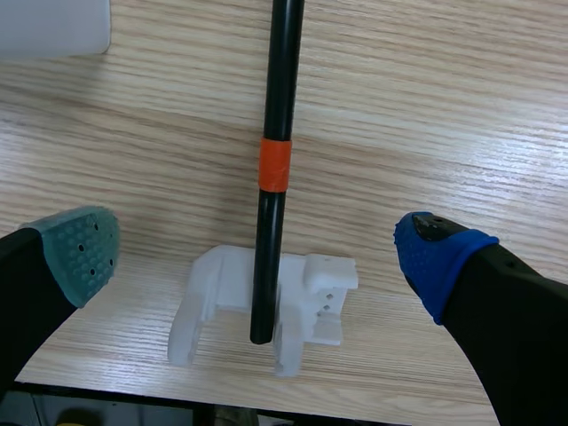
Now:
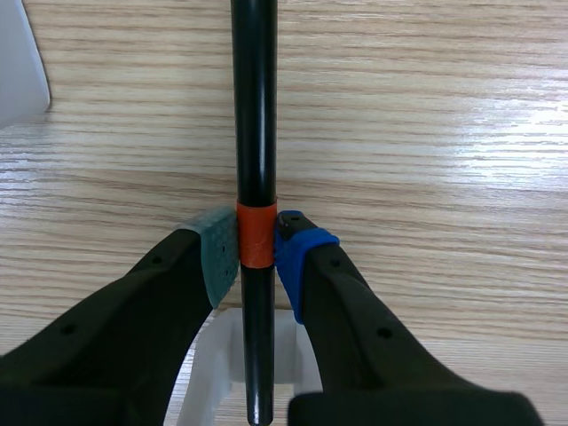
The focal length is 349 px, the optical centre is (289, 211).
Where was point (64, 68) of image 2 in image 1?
[125, 20]
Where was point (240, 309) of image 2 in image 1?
[229, 246]
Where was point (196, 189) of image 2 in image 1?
[211, 133]
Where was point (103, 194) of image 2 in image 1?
[133, 129]
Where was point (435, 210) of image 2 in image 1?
[396, 173]
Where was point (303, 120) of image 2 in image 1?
[303, 86]
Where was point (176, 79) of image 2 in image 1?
[211, 41]
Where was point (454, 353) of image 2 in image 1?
[404, 308]
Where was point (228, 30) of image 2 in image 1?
[259, 10]
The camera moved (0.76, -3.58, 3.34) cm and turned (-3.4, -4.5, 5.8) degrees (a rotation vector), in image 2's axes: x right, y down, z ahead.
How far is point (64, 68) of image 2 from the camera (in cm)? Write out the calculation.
In image 1: (125, 20)
Lens distortion: small
Corrected for the turn = (125, 20) rotated by (3.4, 4.5, -5.8) degrees = (133, 16)
Disparity in x = 133 - 64 = 69 px
Pixels from centre = 133 - 289 = -156 px
Depth = (focal length * move right - pixels from centre * move ahead) / disparity = (349 * 0.76 - (-156) * 3.34) / 69 = (265.24 - (-521.04)) / 69 = 786.28 / 69 = 11.4 cm
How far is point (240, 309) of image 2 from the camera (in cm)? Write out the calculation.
In image 1: (229, 246)
Lens distortion: small
Corrected for the turn = (229, 246) rotated by (3.4, 4.5, -5.8) degrees = (260, 229)
Disparity in y = 229 - 309 = -80 px
Pixels from centre = 229 - 211 = 18 px
Depth = (focal length * move down - pixels from centre * move ahead) / disparity = (349 * (-3.58) - 18 * 3.34) / (-80) = (-1249.42 - 60.12) / (-80) = -1309.54 / (-80) = 16.4 cm
